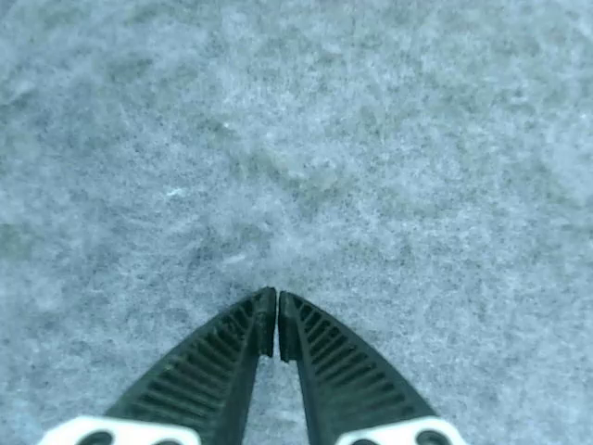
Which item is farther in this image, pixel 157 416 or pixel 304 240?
pixel 304 240

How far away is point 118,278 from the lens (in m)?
0.137

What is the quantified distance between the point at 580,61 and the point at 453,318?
9.9 centimetres

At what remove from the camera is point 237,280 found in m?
0.135

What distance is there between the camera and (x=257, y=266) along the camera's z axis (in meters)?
0.136

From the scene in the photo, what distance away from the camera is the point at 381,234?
0.448ft

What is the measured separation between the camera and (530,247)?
13.5 cm

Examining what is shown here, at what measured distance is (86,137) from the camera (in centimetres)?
14.4

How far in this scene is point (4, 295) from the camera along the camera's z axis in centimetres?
13.7

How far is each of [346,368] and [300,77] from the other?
0.323 ft

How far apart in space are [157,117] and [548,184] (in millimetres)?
133

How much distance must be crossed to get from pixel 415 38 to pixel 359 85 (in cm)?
2.6

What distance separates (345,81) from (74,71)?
0.096 m

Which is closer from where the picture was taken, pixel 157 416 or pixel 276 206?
pixel 157 416

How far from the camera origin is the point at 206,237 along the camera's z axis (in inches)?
5.42

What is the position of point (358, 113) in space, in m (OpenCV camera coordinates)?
(0.017, -0.037, 0.143)

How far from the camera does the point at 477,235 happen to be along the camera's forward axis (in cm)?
13.6

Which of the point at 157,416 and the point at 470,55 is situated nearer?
the point at 157,416

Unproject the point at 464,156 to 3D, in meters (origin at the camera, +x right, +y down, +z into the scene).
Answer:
(0.053, -0.022, 0.140)

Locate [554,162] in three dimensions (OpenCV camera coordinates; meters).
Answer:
(0.082, -0.020, 0.139)
